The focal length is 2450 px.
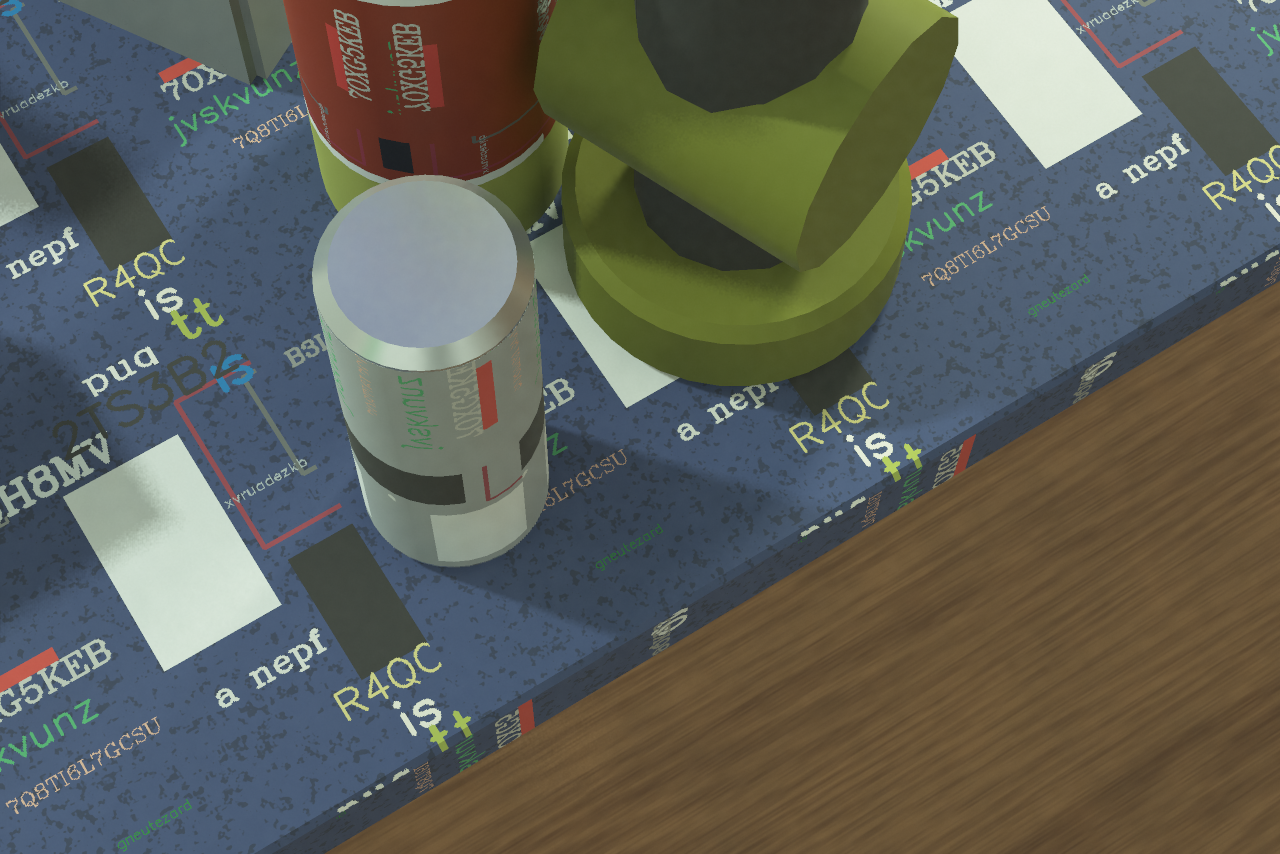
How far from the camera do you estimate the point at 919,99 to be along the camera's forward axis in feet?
2.13

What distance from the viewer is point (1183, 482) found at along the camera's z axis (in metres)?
1.74

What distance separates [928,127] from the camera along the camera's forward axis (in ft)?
2.47

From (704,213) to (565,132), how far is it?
79 mm

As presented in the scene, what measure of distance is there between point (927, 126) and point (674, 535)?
0.515ft

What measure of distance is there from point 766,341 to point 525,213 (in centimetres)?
9.0

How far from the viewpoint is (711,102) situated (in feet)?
2.01

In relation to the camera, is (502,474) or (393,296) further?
(502,474)

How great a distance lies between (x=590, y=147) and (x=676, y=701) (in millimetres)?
994

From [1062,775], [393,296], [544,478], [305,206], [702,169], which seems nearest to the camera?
[393,296]

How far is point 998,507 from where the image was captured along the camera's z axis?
1726 millimetres

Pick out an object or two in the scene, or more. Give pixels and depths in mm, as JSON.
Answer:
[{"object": "can", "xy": [437, 365], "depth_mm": 572}]

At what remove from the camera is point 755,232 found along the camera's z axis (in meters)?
0.64

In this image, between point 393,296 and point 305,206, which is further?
point 305,206

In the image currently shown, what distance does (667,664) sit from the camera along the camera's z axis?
1676 millimetres

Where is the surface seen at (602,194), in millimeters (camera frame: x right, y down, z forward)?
(-11, -67, 702)

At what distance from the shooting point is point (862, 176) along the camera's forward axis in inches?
25.35

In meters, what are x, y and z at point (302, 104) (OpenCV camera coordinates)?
(-0.104, -0.099, 0.755)
